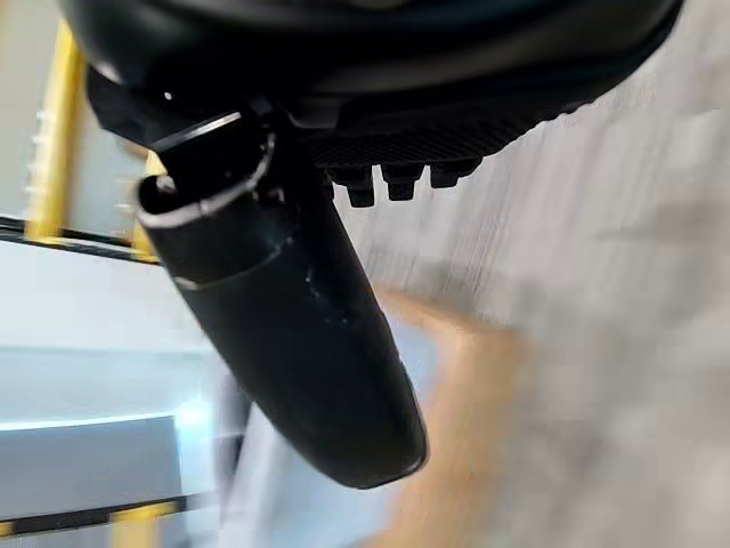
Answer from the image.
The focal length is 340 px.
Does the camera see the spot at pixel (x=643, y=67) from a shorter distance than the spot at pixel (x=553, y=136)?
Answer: yes
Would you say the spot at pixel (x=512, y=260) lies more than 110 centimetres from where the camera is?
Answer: no
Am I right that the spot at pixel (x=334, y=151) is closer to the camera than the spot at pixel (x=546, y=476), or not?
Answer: yes
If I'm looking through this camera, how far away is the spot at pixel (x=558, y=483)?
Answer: about 58.4 centimetres
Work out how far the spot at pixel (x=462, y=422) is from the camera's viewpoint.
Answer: about 56.8 centimetres
